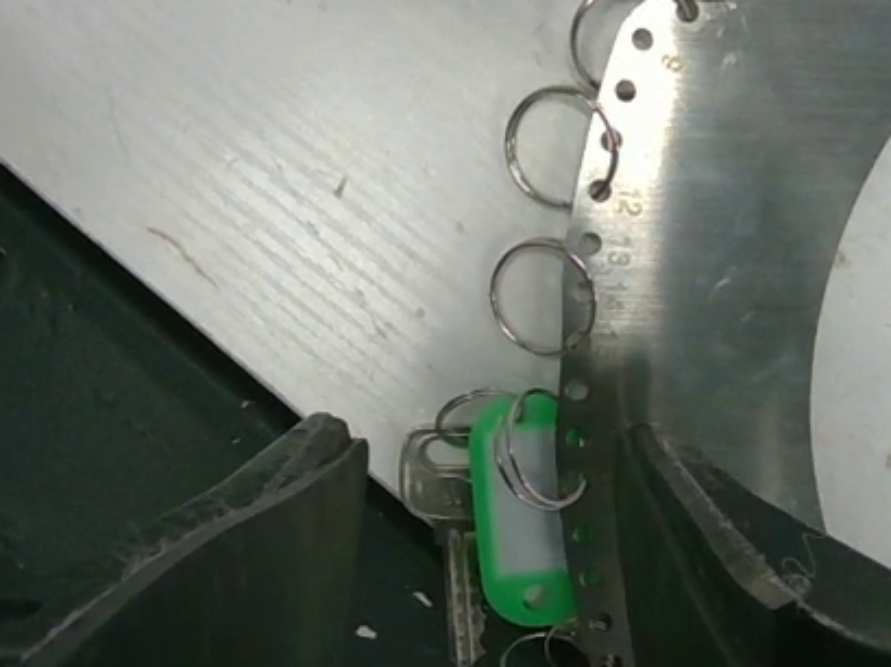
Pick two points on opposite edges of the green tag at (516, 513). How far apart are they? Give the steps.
Physical span ≈ 1.5 cm
Opposite edges: (476, 517), (548, 510)
Apparent span = √((548 − 476)² + (517 − 510)²) = 72 px
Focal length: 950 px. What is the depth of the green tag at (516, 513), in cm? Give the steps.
Depth = focal length × physical span / apparent span = 950 × 1.5 / 72 = 19.8 cm
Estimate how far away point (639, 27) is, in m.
0.180
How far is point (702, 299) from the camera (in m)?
0.186
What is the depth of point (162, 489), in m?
0.201
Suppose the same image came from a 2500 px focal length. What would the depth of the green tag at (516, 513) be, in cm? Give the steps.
Depth = focal length × physical span / apparent span = 2500 × 1.5 / 72 = 52.1 cm
